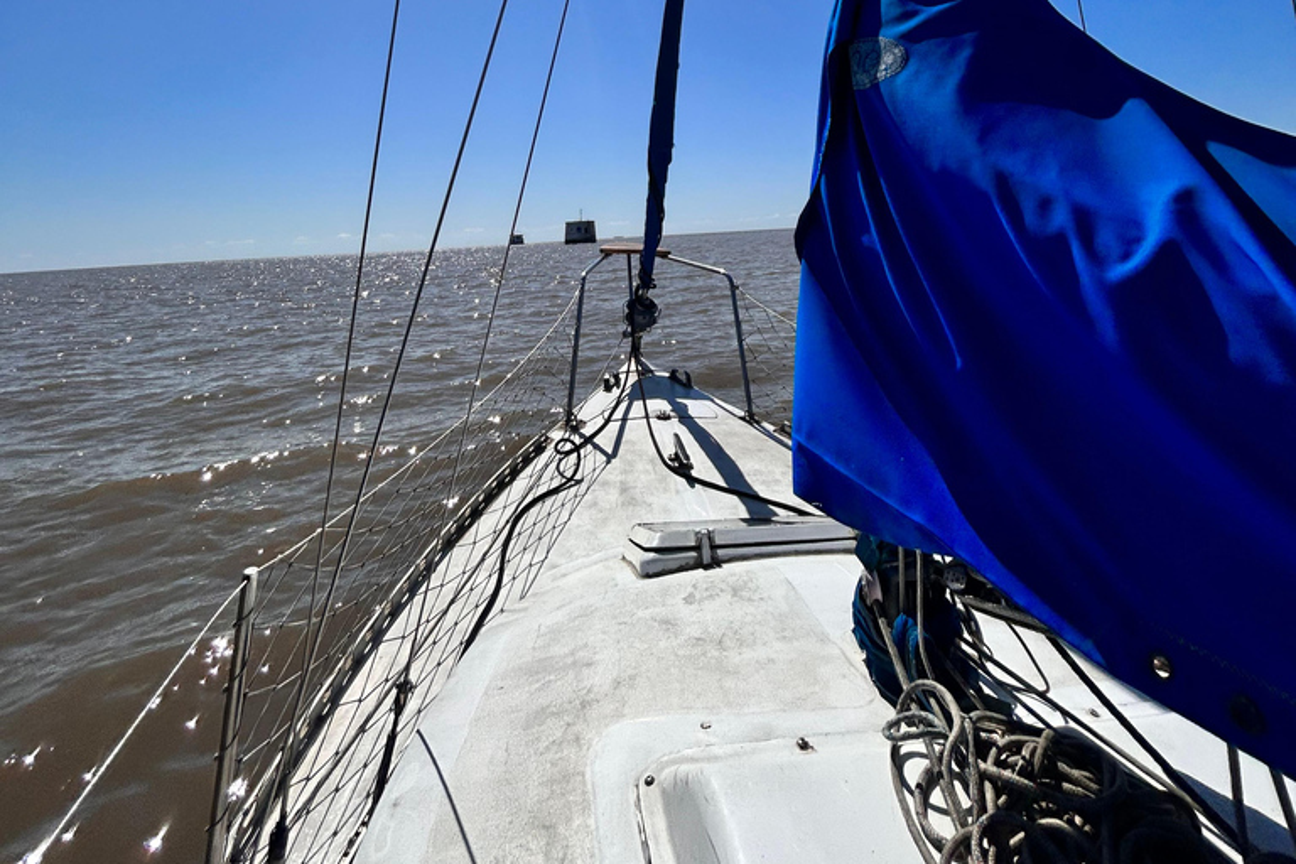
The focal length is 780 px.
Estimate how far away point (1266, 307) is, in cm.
86.1
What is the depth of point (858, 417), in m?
1.101
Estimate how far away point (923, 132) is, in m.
1.052
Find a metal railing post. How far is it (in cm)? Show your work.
Position in the image: (577, 340)
Edge pixels: (567, 424), (601, 255)
Span in pixels = √((601 − 567)² + (424 − 255)²) = 172 px
Real span ≈ 62.3 cm
Distance = focal length × real span ÷ span in pixels = 780 × 62.3 ÷ 172 = 282.5 cm
